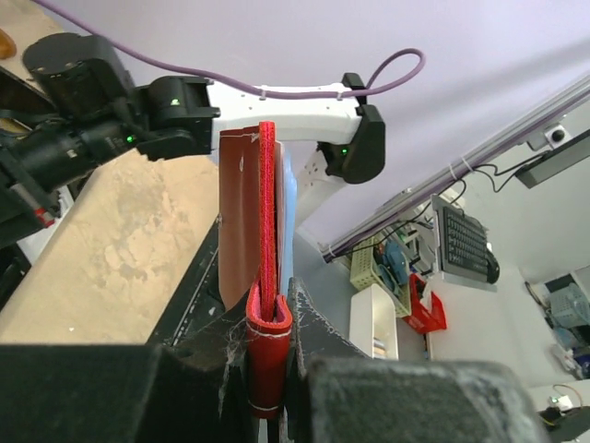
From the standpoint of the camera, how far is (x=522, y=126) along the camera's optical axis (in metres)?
0.760

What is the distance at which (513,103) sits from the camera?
75.9 centimetres

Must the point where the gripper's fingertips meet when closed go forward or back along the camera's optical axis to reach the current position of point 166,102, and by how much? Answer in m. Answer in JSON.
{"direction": "forward", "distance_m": 0.209}

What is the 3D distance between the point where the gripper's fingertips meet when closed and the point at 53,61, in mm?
291

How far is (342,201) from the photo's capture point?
0.964 metres

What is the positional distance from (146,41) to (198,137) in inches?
22.19

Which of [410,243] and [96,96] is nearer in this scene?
[96,96]

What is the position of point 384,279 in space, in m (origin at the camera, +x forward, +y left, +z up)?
(1.077, -0.256, -0.163)

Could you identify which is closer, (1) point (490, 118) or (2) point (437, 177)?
(1) point (490, 118)

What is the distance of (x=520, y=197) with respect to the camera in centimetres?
243.3

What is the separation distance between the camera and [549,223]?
2523mm

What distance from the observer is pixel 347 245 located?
102.3 centimetres

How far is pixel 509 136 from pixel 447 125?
0.131m

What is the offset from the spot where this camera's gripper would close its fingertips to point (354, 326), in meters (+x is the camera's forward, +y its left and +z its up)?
(0.778, -0.150, -0.237)

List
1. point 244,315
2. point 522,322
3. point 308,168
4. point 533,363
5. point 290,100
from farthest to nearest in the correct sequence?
point 522,322 > point 533,363 > point 308,168 > point 290,100 > point 244,315

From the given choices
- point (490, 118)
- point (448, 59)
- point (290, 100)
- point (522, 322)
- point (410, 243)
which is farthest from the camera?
point (522, 322)

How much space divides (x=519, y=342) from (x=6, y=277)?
9.747 feet

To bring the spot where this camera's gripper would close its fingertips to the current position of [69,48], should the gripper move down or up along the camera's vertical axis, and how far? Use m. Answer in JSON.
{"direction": "up", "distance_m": 0.174}

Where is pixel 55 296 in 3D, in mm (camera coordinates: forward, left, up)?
(481, 331, -98)

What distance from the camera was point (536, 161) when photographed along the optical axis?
0.659 metres

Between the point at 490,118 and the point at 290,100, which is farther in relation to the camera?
the point at 490,118

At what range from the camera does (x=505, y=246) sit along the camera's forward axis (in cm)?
269.9

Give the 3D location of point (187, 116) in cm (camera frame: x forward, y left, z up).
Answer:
(35.7, 11.2, 10.8)

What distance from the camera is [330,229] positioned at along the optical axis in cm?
102.7

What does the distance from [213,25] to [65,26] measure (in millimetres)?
325

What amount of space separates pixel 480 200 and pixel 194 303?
93.35 inches

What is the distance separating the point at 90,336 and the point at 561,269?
3.259m
